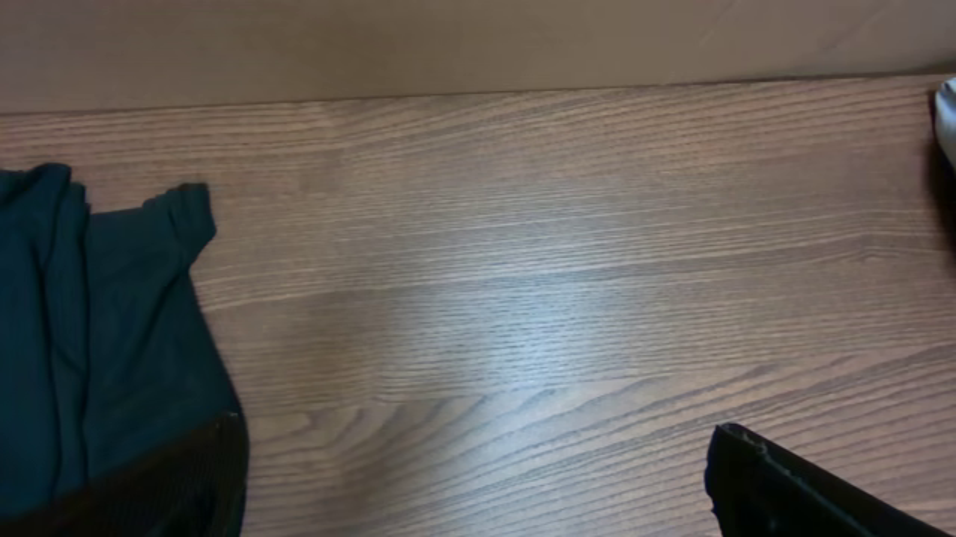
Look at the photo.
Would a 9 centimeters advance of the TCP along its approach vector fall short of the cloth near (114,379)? Yes.
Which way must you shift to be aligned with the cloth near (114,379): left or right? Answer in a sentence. To line up with the cloth near (114,379), the gripper must shift left.
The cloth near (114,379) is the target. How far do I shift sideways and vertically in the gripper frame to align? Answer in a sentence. Aligning the claw with the cloth near (114,379) in gripper coordinates takes 26.1 centimeters left and 14.9 centimeters down.
